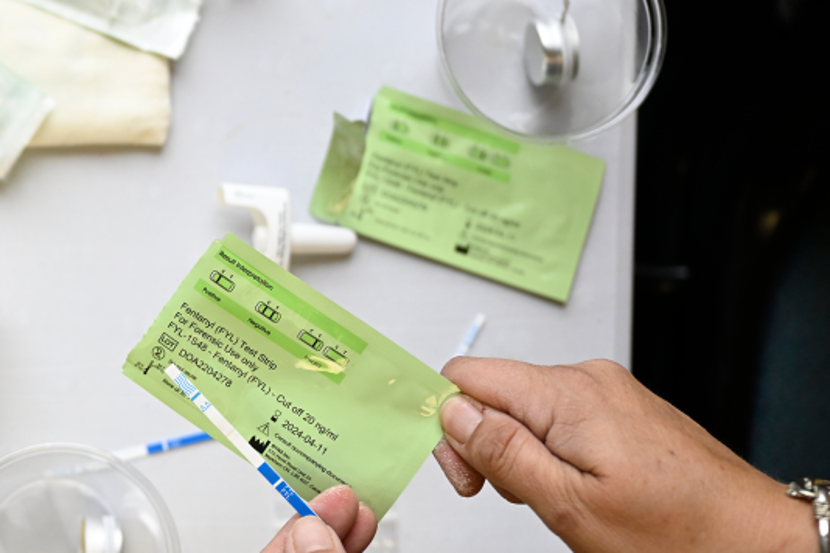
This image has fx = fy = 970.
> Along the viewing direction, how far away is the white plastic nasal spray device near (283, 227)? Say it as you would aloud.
Forty-two centimetres
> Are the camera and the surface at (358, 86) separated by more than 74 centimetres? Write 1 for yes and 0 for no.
0
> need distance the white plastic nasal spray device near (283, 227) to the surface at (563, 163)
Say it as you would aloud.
Thirteen centimetres
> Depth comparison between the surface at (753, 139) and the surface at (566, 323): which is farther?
The surface at (753, 139)
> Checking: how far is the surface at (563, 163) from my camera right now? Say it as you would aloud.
Forty-four centimetres
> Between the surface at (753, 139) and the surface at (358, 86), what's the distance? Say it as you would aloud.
Twenty-five centimetres
